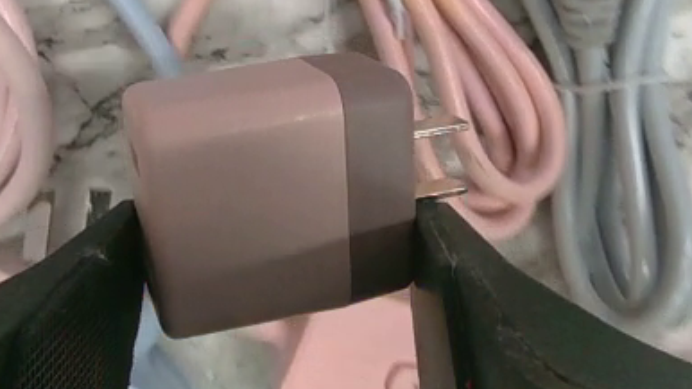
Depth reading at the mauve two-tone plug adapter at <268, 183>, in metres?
0.129 meters
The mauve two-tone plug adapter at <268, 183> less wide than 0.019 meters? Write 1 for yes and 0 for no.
0
